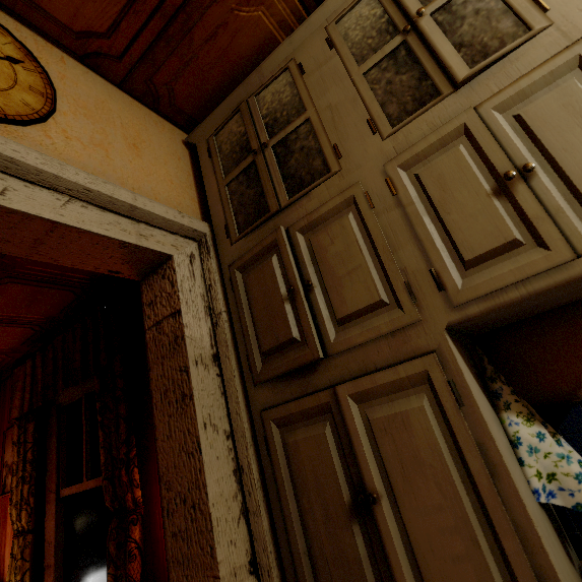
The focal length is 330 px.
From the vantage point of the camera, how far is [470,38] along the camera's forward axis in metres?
0.89

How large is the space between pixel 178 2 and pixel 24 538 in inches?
149

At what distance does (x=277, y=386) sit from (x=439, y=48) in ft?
3.73

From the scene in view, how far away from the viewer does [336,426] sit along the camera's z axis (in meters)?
0.94

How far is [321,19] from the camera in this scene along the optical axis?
1233mm

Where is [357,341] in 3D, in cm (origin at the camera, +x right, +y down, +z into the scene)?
(19, 15, 94)

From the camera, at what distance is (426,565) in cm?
75

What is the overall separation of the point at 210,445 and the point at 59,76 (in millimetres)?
1385

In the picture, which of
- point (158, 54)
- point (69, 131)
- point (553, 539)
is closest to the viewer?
point (553, 539)

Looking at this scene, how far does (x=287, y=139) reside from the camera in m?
1.24

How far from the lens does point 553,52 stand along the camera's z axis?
773 mm

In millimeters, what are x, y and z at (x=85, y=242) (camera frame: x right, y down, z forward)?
(-652, -156, 1039)

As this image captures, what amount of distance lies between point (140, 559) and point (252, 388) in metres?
1.54

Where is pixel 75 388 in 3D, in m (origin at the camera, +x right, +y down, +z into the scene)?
(-1.84, 0.83, 2.84)

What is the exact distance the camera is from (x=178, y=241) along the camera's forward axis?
1287 mm

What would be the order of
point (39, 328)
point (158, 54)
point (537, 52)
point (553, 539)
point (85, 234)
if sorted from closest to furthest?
point (553, 539), point (537, 52), point (85, 234), point (158, 54), point (39, 328)

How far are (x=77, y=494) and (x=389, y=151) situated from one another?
3.32 meters

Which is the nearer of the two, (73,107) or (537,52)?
(537,52)

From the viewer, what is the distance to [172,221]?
1255 mm

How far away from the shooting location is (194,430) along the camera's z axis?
3.34 feet

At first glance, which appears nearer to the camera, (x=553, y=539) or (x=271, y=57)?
(x=553, y=539)

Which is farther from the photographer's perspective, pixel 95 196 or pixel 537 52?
pixel 95 196

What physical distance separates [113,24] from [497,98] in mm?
1346
